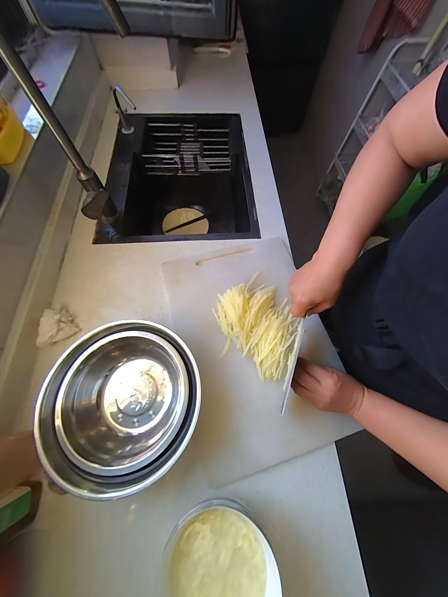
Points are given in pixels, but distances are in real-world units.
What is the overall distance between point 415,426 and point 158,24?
1.049 metres

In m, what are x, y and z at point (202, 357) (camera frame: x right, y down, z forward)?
(-0.044, 0.123, 0.418)

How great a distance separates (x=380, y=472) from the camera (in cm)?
99.9

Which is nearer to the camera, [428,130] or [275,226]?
[428,130]

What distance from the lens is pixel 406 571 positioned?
63.3 cm

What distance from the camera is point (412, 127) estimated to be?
9.46 inches

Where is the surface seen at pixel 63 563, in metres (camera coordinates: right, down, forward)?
(-0.260, 0.429, 0.329)

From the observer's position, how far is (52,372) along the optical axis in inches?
13.65

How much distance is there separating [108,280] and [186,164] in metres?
0.533

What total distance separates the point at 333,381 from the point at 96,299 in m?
0.521

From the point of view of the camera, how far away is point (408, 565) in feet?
2.121

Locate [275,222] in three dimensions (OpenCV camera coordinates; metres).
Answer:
(0.149, -0.221, 0.585)

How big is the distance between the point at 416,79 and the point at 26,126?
1.523 meters

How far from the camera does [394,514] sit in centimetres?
85.3

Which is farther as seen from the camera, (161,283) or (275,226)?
(275,226)

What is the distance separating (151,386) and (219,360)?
14.6 cm

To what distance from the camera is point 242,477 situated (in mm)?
346

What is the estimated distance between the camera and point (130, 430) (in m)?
0.361

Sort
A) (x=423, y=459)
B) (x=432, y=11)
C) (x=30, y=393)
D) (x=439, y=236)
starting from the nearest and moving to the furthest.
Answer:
(x=439, y=236) → (x=423, y=459) → (x=30, y=393) → (x=432, y=11)

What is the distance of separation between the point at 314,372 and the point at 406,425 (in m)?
0.126

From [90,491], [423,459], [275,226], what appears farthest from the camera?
[275,226]

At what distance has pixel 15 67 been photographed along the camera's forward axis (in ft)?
0.979

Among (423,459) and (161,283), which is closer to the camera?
(423,459)
